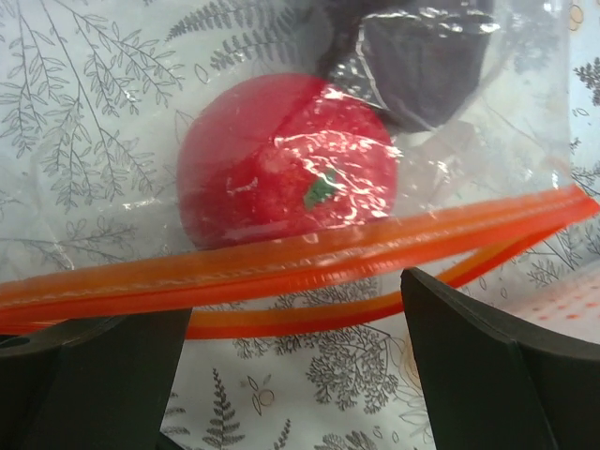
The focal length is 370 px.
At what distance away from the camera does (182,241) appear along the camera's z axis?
16.2 cm

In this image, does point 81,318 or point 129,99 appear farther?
point 129,99

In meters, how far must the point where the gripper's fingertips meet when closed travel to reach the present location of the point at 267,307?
0.031

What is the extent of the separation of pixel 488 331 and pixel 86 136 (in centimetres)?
16.2

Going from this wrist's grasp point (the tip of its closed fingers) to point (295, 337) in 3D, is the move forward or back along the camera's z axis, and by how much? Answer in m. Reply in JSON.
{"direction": "forward", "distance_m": 0.025}

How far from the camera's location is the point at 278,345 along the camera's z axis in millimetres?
172

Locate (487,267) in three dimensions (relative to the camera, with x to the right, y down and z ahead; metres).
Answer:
(0.099, 0.020, 0.195)

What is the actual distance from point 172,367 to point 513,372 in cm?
10.2

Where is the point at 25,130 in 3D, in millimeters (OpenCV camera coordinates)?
(-111, -40, 147)

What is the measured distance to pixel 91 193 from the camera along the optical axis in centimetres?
15.3

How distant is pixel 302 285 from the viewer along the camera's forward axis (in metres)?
0.096

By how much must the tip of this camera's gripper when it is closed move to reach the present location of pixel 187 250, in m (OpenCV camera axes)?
(-0.048, -0.010, 0.013)

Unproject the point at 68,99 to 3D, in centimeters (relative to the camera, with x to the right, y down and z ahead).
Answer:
(-9.6, -5.4, 15.2)

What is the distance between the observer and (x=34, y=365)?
61 mm

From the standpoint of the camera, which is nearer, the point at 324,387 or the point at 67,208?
the point at 67,208

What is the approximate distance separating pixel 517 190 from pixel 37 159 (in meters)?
0.239

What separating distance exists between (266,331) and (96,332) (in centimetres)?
9.6

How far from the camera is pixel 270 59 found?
6.85 inches

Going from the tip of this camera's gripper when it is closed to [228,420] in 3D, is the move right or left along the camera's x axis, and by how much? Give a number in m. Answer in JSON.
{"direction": "left", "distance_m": 0.031}

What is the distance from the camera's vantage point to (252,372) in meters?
0.168

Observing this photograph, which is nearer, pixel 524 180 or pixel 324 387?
pixel 324 387

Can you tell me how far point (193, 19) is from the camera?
0.165m

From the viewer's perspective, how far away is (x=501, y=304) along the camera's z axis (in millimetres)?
204

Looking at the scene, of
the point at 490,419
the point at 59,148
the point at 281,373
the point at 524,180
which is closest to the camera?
the point at 490,419

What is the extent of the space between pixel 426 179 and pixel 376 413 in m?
0.123

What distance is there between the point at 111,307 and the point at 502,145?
210mm

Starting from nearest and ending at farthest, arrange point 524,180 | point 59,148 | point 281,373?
point 59,148
point 281,373
point 524,180
